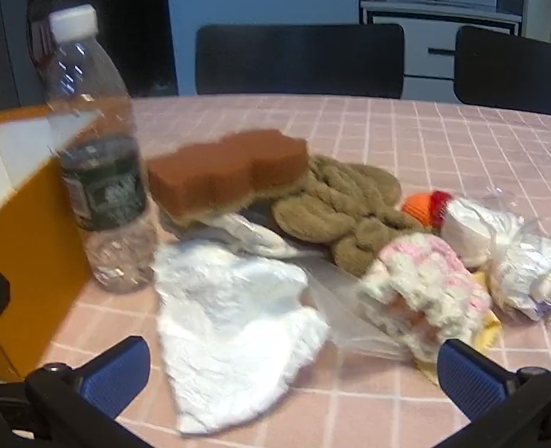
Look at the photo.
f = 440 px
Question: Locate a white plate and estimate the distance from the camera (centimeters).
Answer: no white plate in this image

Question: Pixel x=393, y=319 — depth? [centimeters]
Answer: about 27.1 cm

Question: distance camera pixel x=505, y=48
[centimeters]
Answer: about 73.6 cm

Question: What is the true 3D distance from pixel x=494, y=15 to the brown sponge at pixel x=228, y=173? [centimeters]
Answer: about 202.9 cm

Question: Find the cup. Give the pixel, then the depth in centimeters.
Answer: not in the image

